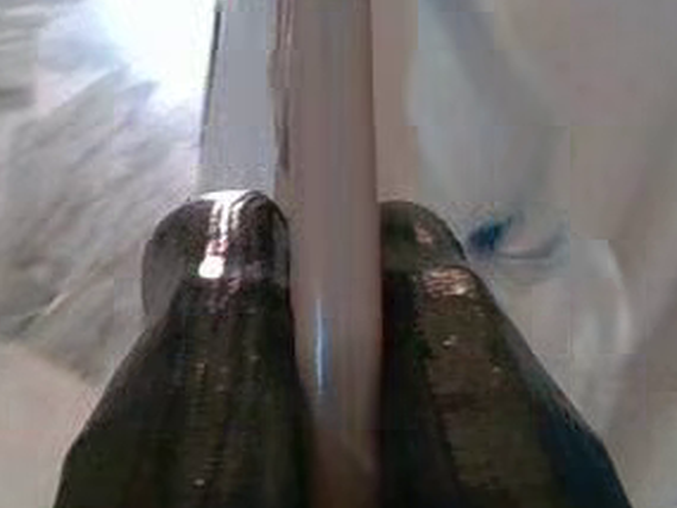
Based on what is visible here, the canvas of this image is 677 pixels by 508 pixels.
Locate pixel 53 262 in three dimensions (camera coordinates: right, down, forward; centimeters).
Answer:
(-35.6, 1.0, 117.2)

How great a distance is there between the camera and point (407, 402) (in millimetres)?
65

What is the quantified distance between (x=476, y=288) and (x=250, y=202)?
0.068 ft

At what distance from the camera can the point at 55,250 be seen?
3.910 feet

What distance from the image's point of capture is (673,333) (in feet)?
1.775

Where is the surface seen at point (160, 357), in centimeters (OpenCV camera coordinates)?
(-1.3, 0.7, 6.7)

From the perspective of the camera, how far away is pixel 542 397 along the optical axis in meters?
0.066

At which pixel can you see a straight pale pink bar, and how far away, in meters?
(333, 264), 0.070 meters

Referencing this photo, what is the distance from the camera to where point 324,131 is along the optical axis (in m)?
0.075

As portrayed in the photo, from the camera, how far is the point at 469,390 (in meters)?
0.065

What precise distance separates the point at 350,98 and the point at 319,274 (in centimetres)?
1.5

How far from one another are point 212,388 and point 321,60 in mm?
29

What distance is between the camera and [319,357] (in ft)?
0.223

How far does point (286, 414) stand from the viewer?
0.065m
